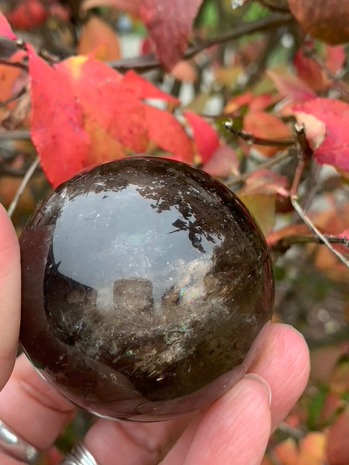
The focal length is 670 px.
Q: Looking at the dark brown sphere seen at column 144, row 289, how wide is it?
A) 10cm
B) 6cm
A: B
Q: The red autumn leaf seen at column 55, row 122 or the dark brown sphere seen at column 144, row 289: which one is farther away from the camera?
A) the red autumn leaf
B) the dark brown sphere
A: A
